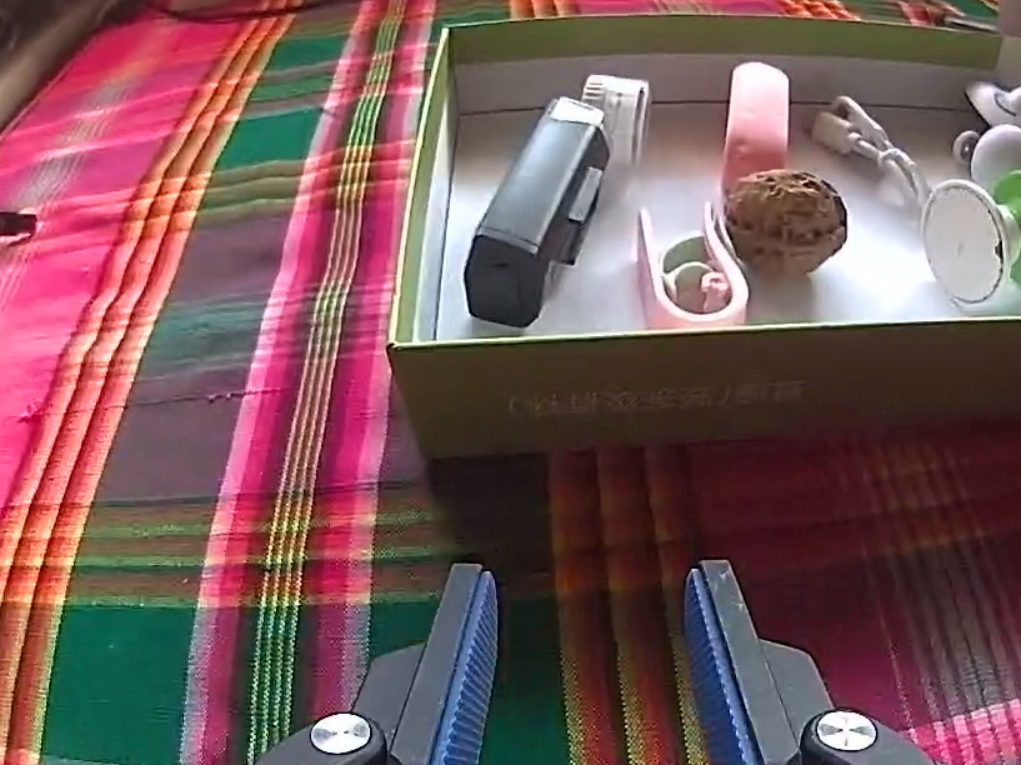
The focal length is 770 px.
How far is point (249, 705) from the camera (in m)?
0.13
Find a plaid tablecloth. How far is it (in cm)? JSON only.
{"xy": [115, 415], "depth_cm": 17.3}
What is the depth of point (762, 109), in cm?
21.0
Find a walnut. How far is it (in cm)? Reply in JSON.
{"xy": [784, 221], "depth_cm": 17.9}
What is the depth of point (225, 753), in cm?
12.2
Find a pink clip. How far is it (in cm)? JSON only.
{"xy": [696, 278], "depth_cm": 18.2}
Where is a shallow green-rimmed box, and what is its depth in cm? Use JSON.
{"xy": [840, 390], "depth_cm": 15.3}
